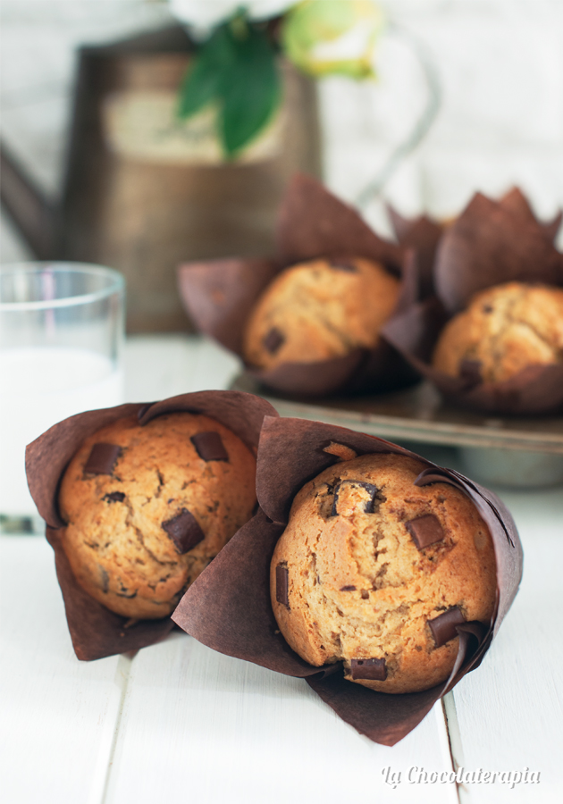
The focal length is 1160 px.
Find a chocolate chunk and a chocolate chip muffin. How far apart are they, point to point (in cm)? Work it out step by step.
Chocolate chunk: pixel (352, 496), depth ~ 33.6 cm
Chocolate chip muffin: pixel (382, 573), depth ~ 32.6 cm
Gap across the image ~ 2.2 cm
Depth gap = 33.6 - 32.6 = 1.0 cm
Total distance = sqrt(gap across the image**2 + depth gap**2) = sqrt(2.2**2 + 1.0**2) = 2.4 cm
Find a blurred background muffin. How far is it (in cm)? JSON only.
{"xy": [319, 311], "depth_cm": 46.8}
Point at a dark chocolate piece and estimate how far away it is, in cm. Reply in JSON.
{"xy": [184, 531], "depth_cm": 35.6}
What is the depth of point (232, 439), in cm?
37.8
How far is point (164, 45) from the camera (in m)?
0.647
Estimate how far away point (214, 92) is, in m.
0.612
